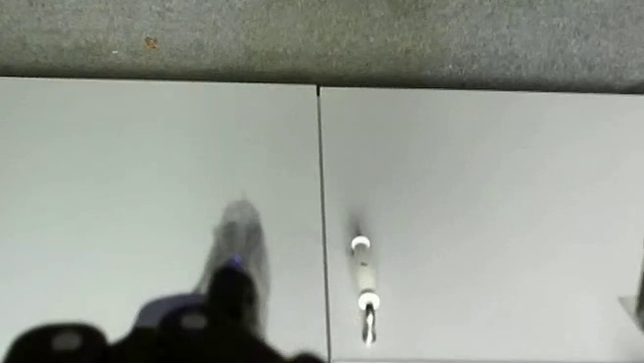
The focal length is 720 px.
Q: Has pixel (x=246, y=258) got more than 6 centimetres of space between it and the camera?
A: yes
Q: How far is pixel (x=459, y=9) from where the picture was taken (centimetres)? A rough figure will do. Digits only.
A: 113
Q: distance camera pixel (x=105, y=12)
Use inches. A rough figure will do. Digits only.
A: 45
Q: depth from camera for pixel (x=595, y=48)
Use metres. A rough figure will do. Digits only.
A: 1.16
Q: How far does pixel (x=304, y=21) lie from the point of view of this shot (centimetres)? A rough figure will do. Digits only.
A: 114
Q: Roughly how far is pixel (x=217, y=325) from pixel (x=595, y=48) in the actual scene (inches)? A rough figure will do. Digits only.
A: 46
